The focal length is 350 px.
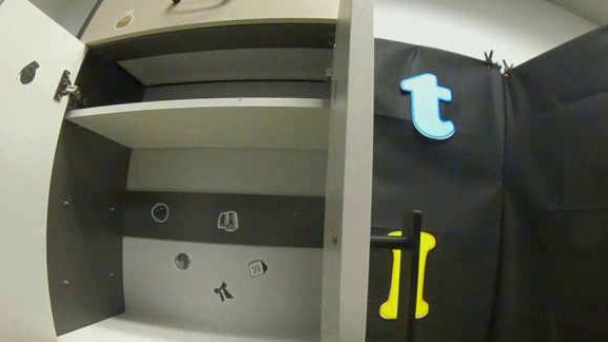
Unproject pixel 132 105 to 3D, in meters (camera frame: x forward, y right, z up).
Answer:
(0.513, -0.292, 0.133)

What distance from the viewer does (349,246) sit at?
169 millimetres

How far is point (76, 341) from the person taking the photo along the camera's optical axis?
1.421 ft

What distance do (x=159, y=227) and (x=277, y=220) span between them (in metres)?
0.29

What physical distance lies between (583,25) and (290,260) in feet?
9.32

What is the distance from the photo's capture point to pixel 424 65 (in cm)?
123.2

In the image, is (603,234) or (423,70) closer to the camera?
(603,234)

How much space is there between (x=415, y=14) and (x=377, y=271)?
140.6cm

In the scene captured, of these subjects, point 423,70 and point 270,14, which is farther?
point 423,70

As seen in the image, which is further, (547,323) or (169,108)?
(547,323)

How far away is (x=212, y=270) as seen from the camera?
2.377 feet

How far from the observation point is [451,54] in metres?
1.28

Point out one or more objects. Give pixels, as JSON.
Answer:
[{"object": "black rack", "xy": [408, 287]}]

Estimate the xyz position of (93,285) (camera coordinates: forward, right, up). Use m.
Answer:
(0.581, -0.459, -0.253)

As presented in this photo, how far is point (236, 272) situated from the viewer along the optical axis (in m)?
0.72

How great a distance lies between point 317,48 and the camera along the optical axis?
1.981 feet

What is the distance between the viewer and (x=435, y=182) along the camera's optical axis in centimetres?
108.1

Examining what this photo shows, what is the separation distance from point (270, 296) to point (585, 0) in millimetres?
3121
